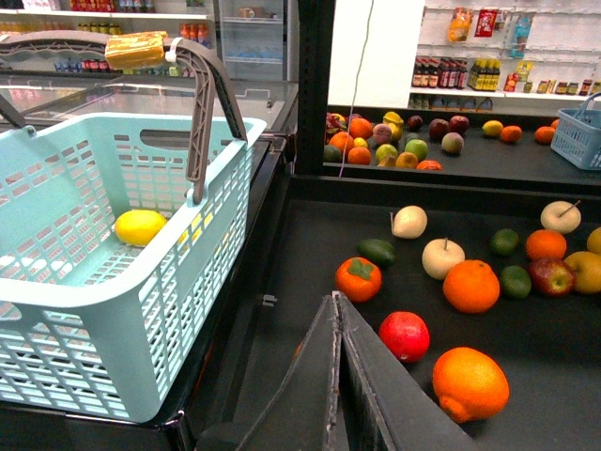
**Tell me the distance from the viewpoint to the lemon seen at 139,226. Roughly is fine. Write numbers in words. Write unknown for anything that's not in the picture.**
Fifty-five centimetres

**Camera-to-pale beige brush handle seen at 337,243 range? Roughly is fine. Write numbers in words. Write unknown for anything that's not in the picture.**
unknown

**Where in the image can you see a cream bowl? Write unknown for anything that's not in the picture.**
unknown

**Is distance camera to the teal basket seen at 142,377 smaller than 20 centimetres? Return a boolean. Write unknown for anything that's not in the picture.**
False

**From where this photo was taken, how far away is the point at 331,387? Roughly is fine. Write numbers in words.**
Seven centimetres

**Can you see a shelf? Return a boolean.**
True

